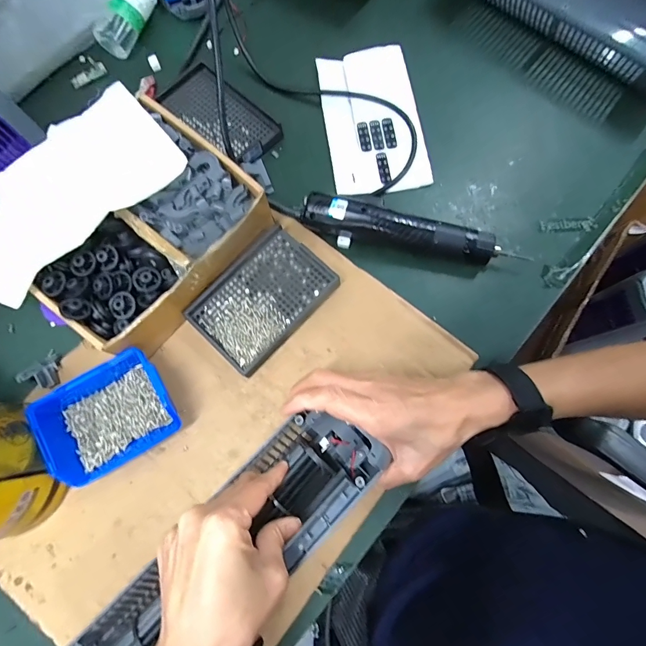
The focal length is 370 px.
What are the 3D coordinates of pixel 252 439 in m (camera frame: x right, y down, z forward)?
(-0.068, 0.111, 0.361)

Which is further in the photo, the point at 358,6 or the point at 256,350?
the point at 358,6

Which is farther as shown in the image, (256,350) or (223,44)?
(223,44)

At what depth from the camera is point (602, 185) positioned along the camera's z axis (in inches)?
16.48

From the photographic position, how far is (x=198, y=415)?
367mm

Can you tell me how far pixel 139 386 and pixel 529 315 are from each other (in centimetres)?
39.6

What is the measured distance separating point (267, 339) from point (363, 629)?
0.980ft

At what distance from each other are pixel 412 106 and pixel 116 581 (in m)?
0.571

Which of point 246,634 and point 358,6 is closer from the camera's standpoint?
point 246,634

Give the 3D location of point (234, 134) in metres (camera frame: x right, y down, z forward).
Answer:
(-0.101, -0.216, 0.429)

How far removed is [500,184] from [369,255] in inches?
6.75

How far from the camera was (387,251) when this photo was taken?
40.5 cm

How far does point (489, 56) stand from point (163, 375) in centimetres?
53.7

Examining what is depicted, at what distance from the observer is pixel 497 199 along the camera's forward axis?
16.41 inches

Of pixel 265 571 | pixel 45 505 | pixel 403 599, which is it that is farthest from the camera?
pixel 403 599

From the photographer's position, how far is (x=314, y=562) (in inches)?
13.31

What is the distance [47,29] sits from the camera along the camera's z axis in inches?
17.19

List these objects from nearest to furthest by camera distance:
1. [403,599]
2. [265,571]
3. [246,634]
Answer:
1. [246,634]
2. [265,571]
3. [403,599]

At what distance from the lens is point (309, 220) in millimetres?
389

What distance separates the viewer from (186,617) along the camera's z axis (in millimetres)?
214

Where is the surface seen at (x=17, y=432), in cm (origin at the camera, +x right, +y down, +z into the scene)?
(-25.3, 9.0, 31.2)

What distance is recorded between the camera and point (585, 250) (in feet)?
1.342

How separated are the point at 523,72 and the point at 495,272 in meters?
0.275
